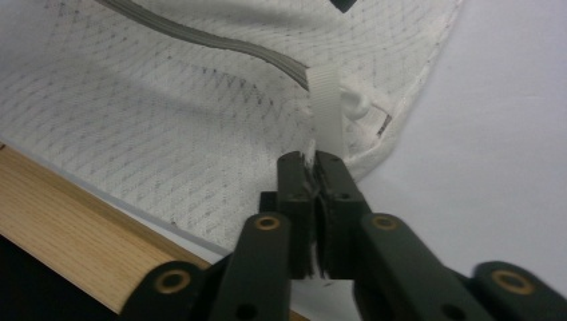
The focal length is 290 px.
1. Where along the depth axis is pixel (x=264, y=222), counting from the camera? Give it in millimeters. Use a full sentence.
Pixel (x=264, y=222) is at a depth of 70mm.
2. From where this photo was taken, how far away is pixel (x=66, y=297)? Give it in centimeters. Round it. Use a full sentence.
Seen from the camera, pixel (x=66, y=297) lies at a depth of 12cm.
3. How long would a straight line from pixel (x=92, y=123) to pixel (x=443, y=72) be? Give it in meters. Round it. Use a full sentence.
Pixel (x=92, y=123) and pixel (x=443, y=72) are 0.17m apart.
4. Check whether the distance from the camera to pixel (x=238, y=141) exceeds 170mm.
No
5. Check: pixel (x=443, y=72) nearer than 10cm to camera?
No
